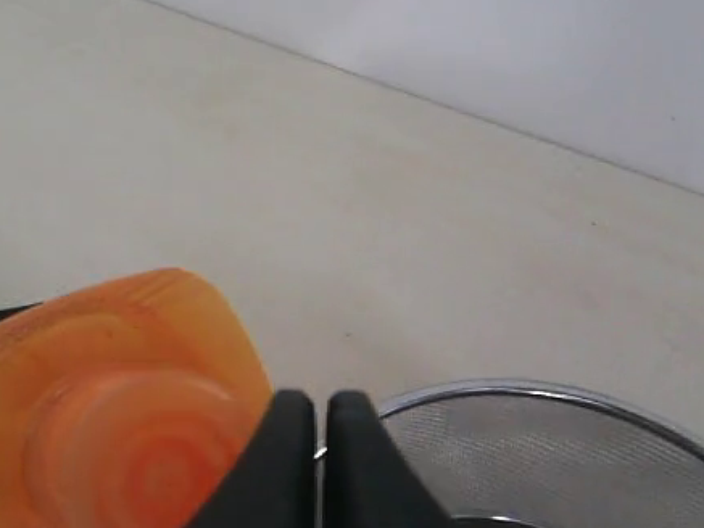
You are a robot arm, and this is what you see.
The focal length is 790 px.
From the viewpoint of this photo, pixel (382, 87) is 58.3 cm away.
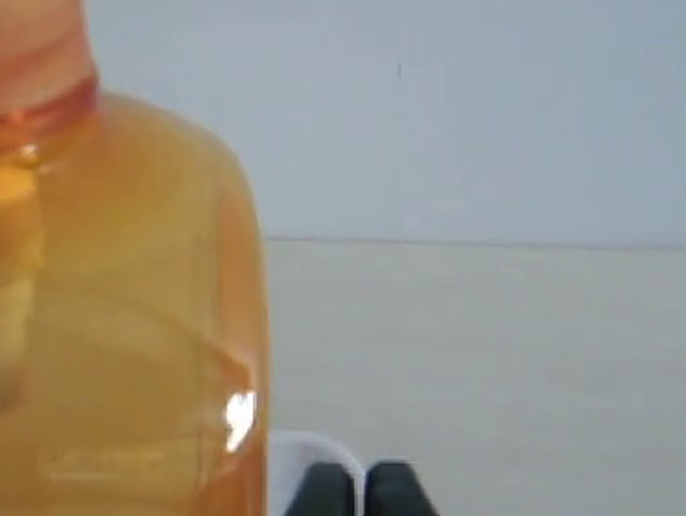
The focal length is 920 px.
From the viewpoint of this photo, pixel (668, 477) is 37.1 cm away.
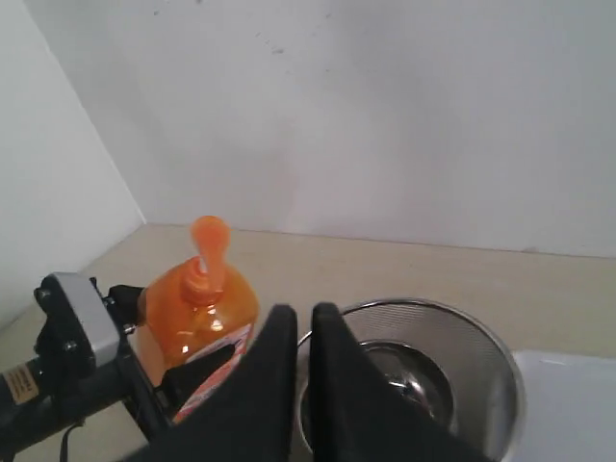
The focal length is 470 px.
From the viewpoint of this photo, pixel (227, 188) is 86.6 cm away.
